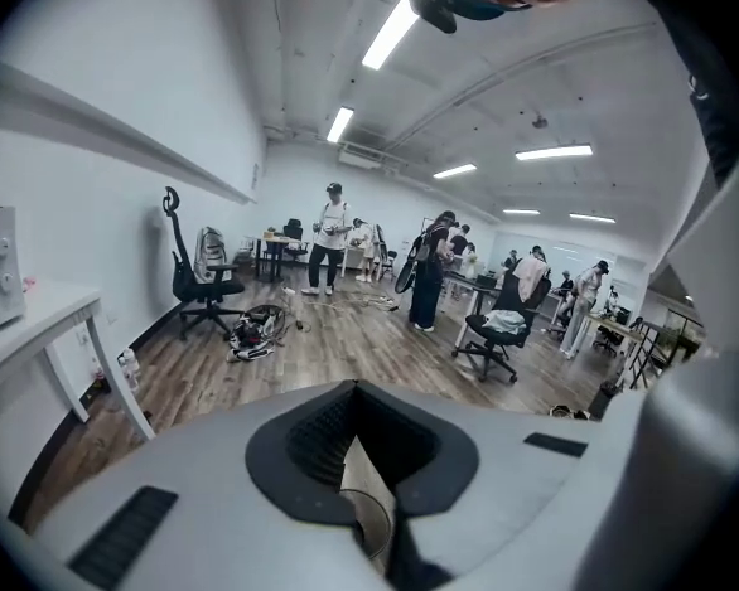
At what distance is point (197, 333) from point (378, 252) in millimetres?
3684

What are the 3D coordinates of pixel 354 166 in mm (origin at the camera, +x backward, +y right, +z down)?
(-4367, -334, -3392)

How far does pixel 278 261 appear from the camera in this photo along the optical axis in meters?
3.429

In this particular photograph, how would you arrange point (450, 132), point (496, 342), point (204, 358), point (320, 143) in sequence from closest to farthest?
point (204, 358) → point (496, 342) → point (450, 132) → point (320, 143)

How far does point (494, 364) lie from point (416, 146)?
16.108ft

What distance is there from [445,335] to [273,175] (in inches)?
197.33

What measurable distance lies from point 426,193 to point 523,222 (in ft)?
11.172

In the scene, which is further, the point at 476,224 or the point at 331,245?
the point at 476,224

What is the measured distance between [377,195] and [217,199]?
3.913 metres

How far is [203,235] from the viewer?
114.1cm

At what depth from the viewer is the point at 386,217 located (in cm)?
502.6

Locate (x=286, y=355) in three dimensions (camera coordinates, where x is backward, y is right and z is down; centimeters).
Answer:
(-138.2, -64.6, 48.7)

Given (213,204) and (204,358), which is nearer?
(204,358)

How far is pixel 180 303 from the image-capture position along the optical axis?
1440mm

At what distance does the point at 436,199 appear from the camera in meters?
5.324

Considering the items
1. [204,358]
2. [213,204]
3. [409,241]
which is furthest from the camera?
[409,241]

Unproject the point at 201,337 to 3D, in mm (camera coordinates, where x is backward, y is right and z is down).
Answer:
(-1239, -1411, 372)

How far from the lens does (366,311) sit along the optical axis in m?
2.606

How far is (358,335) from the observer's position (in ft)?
6.408

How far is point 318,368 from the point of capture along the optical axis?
52.76 inches

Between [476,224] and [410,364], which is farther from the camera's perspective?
[476,224]

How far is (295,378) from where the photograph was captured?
3.894 feet

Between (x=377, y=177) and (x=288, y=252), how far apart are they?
314.8 cm
